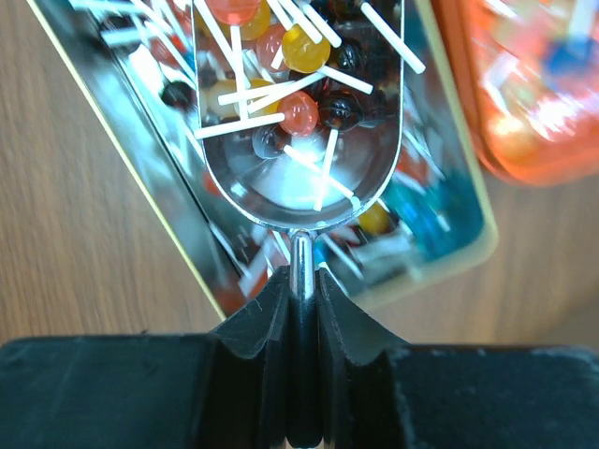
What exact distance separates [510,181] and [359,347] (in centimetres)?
15.6

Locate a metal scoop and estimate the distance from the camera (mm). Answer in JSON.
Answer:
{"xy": [299, 178], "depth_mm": 121}

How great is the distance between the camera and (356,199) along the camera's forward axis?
121 millimetres

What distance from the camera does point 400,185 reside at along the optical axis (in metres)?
0.17

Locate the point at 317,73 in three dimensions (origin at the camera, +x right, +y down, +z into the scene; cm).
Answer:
(0.3, -4.9, 11.5)

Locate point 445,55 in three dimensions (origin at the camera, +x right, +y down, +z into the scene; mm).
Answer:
(61, -78, 162)

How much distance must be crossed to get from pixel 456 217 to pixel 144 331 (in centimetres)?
17.9

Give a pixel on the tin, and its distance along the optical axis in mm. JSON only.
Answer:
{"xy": [140, 178], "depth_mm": 171}

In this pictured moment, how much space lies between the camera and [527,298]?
0.696ft

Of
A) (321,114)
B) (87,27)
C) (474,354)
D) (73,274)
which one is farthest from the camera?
(73,274)

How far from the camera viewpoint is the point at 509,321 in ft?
0.71

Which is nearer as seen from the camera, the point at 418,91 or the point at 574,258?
the point at 418,91

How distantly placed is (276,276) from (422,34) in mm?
122

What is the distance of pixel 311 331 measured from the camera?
106 millimetres

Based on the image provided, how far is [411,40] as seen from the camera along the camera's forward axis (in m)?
0.16

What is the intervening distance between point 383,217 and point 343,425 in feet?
0.42

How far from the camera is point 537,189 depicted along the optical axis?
0.19 meters

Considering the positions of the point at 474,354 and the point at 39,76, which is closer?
the point at 474,354

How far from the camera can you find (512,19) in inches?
6.31
